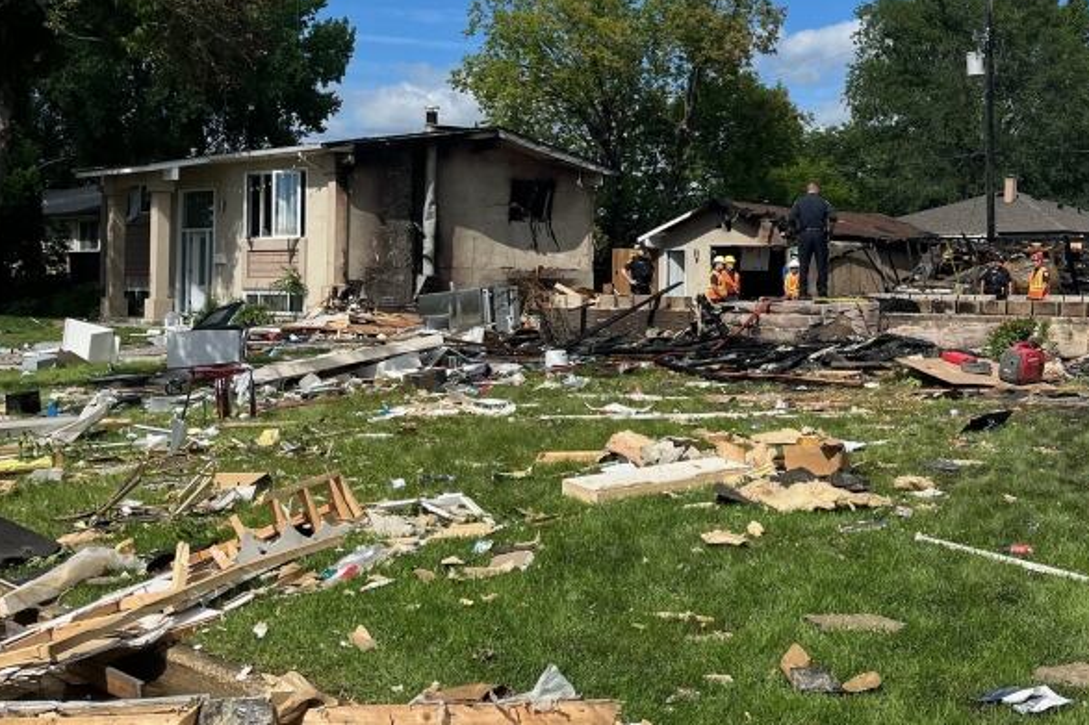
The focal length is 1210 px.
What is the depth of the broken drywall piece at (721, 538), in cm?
646.1
